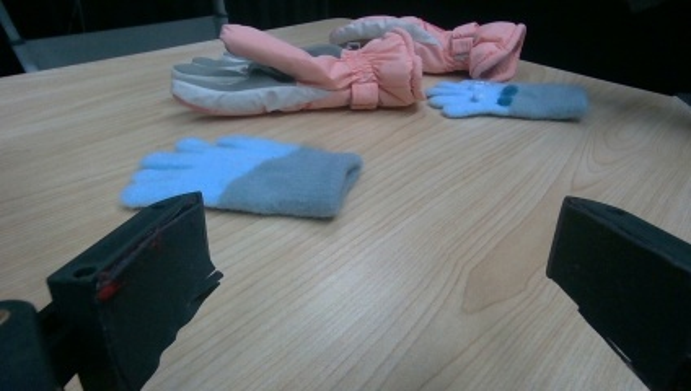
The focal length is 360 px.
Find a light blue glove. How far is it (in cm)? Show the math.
Position in the image: (255, 175)
Endpoints: (140, 169), (355, 180)
Size in the image = √((355 − 140)² + (180 − 169)²) = 215 px
Physical size ≈ 13.5 cm
Depth = focal length × physical size ÷ size in the image = 360 × 13.5 ÷ 215 = 22.6 cm
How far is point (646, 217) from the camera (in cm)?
20.0
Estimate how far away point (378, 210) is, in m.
0.200
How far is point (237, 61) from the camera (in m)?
0.296
